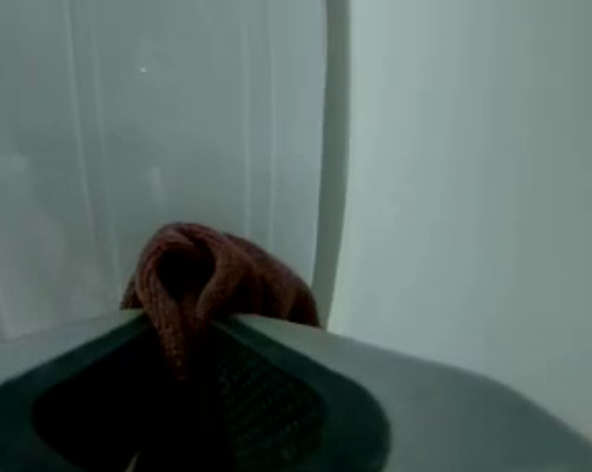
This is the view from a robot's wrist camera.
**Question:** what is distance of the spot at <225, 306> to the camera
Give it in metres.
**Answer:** 0.105 m

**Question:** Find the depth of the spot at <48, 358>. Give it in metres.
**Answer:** 0.059 m

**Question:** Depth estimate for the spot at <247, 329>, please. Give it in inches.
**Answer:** 3.8 in

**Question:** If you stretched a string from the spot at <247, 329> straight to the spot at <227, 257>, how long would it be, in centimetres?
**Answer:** 2.5 cm

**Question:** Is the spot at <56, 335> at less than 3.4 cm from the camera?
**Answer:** no

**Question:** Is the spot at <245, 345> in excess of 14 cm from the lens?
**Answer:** no

